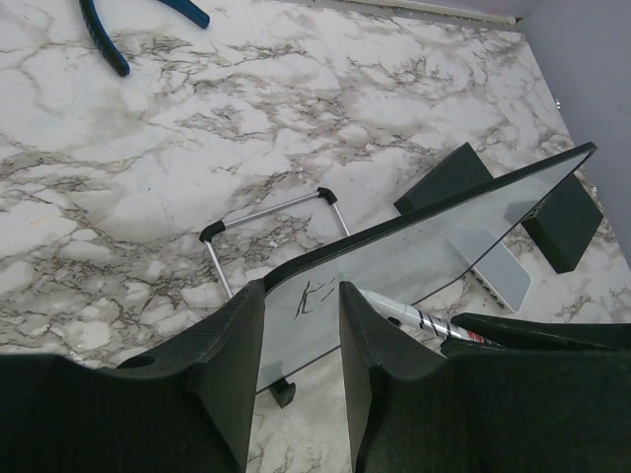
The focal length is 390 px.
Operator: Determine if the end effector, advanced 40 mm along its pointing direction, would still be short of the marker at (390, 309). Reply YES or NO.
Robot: NO
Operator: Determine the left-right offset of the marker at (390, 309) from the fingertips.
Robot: right by 44 mm
